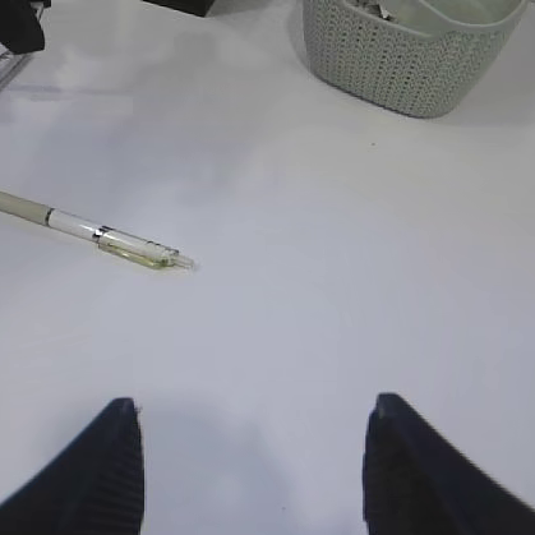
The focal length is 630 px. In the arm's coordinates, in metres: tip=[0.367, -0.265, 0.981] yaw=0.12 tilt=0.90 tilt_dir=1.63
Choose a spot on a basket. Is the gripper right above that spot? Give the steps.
Basket: pixel (415, 60)
Going straight down, the gripper lands at: (212, 528)
Gap right in the image: about 0.131 m
Gap up in the image: about 0.296 m
Image right, in the arm's axes = (cos(yaw), sin(yaw)) = (cos(0.12), sin(0.12)) = (0.993, 0.120)
Image up, in the arm's axes = (-sin(yaw), cos(yaw)) = (-0.120, 0.993)
Move = gap right * image right + gap up * image up = 0.131 * (0.993, 0.120) + 0.296 * (-0.120, 0.993) = (0.095, 0.310) m
New position = tip + move = (0.367, -0.265) + (0.095, 0.310) = (0.462, 0.045) m
Distance to move = sqrt(0.095^2 + 0.310^2) = 0.324 m
Lined up (within 0.02 m)? 0.324 >= 0.02, so no
